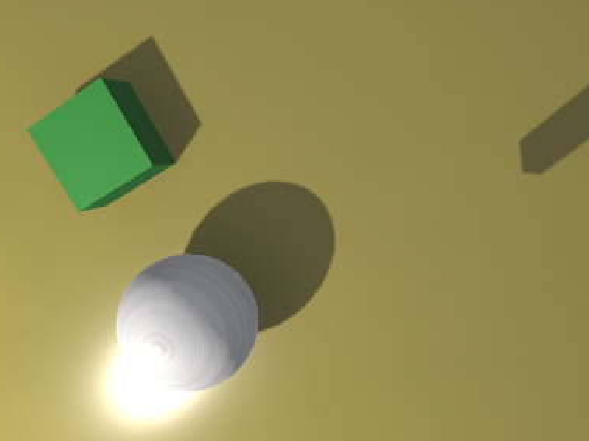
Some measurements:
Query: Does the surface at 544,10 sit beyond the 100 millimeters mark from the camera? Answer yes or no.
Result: Yes.
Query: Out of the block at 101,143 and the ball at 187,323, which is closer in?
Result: The ball.
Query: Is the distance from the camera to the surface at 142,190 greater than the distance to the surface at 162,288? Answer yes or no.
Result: Yes.
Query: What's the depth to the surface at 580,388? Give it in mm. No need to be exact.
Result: 243 millimeters.
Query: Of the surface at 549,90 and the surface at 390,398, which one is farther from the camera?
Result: The surface at 390,398.
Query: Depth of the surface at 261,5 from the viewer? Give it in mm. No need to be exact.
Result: 250 millimeters.
